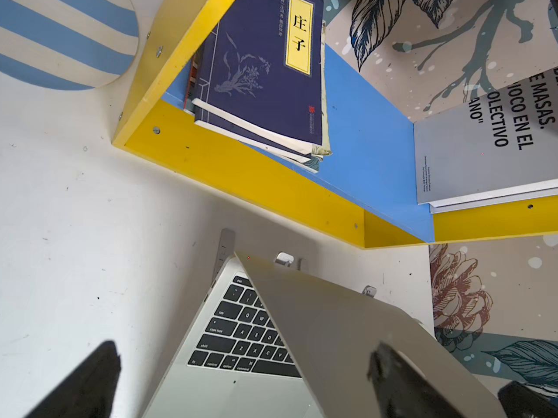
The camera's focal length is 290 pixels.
Q: In a straight line, how far is the silver laptop from the fingertips (m)?
A: About 0.293 metres.
Q: In a straight line, how far is the striped plate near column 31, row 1 from the fingertips (m)?
A: About 0.424 metres.
